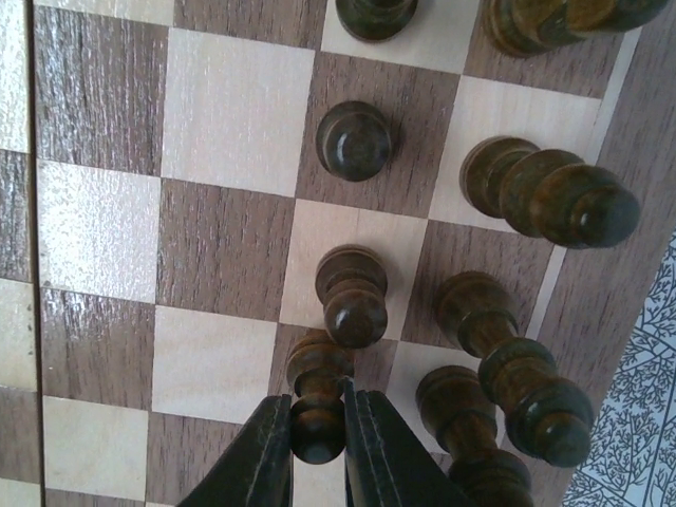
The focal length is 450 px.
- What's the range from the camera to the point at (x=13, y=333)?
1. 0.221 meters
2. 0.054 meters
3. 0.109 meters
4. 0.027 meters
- 3
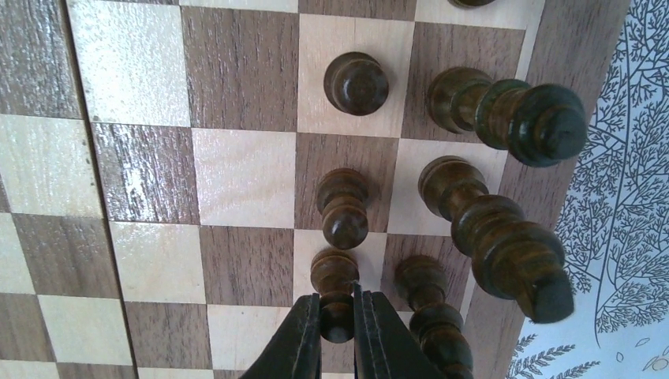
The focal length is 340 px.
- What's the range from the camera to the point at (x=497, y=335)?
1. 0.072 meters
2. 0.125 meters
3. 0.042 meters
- 2
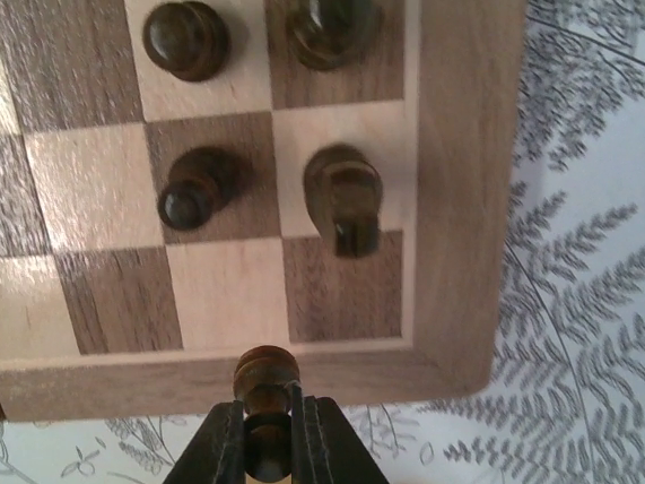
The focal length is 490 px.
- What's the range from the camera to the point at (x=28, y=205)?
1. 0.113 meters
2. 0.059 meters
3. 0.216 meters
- 1
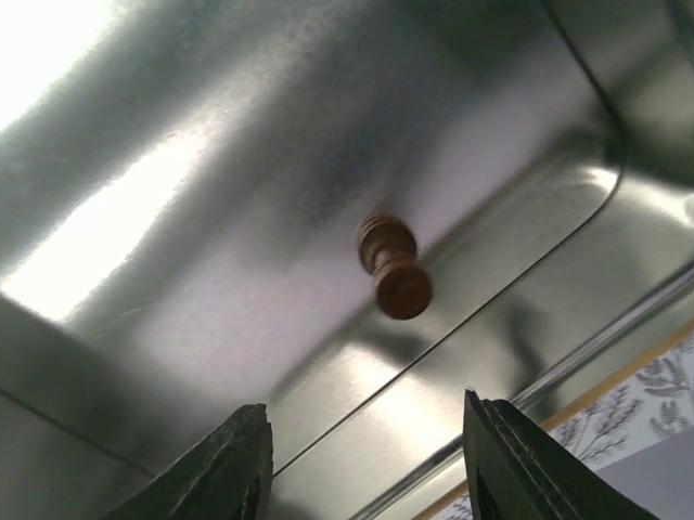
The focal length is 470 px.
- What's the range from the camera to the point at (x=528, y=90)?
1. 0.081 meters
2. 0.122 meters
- 2
